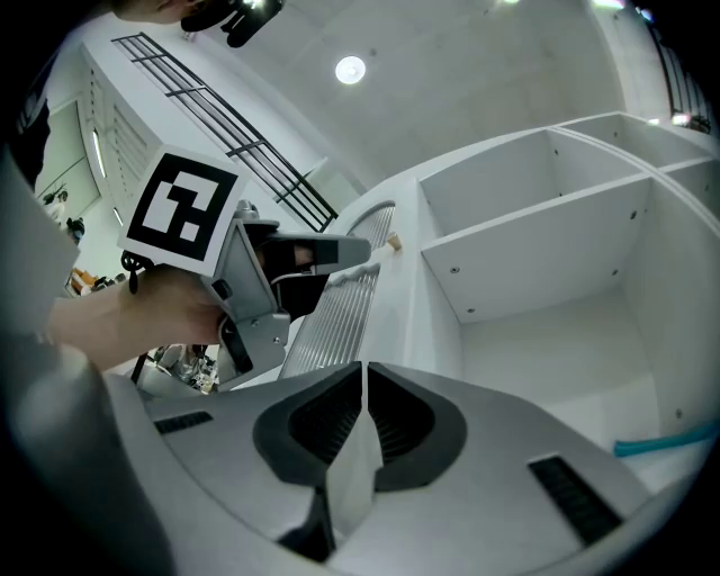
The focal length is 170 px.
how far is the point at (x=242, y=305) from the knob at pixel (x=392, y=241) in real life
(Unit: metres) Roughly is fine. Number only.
0.21
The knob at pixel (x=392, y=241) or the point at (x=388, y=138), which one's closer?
knob at pixel (x=392, y=241)
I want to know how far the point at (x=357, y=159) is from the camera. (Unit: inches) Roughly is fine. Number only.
142
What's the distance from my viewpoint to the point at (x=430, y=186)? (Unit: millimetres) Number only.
429
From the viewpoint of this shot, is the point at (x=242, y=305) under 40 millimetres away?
no
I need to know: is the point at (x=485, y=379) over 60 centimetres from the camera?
no
